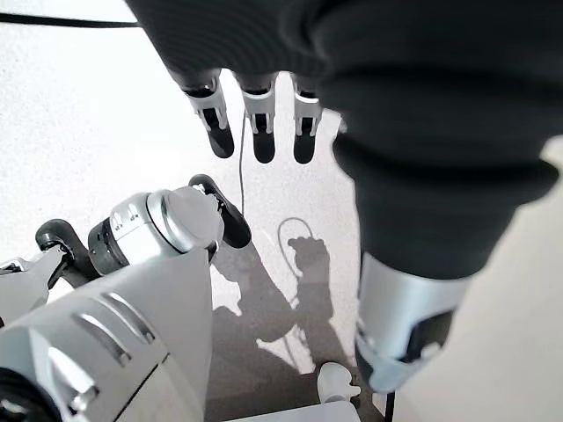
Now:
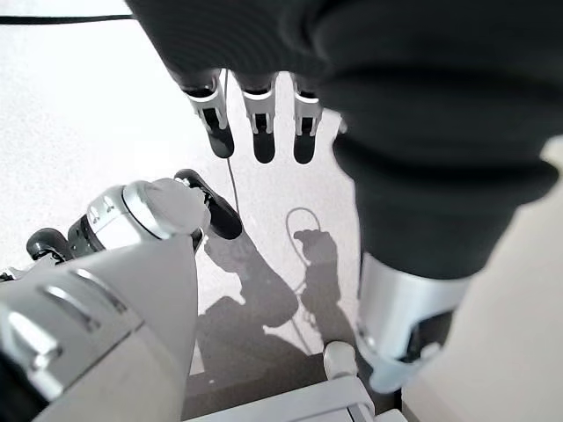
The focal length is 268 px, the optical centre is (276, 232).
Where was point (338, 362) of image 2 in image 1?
[331, 385]
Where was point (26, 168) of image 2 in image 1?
[45, 158]
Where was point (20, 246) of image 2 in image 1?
[29, 234]
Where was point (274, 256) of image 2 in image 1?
[278, 269]
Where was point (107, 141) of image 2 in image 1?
[128, 140]
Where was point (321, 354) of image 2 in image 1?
[314, 375]
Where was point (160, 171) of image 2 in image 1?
[176, 175]
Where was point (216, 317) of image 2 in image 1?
[213, 325]
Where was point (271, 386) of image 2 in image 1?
[260, 402]
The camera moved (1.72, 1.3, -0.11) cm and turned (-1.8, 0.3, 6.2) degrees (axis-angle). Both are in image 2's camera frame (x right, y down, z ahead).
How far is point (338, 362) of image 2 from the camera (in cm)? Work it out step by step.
Same point in image 1: (331, 385)
Lens distortion: small
Without the rotation = (331, 385) rotated by (1.8, -0.3, -6.2) degrees = (344, 367)
Disparity in x = 344 - 338 = 6 px, too small to triangulate
Estimated depth ≈ 73.6 cm
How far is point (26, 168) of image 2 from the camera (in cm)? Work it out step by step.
Same point in image 1: (45, 158)
Lens distortion: too large to triangulate
Estimated depth ≈ 60.1 cm
